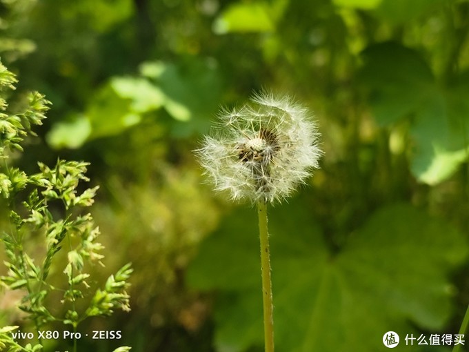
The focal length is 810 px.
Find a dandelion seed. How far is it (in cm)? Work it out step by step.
Position in the image: (261, 150)
Edge pixels: (205, 173), (314, 126)
Apparent span = sqrt((314 - 205)^2 + (173 - 126)^2) = 119 px
Physical span: about 4.0 cm
Distance = focal length * physical span / apparent span = 810 * 4.0 / 119 = 27.2 cm
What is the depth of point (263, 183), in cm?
26.7
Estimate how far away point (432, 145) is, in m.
0.38
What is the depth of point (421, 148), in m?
0.38
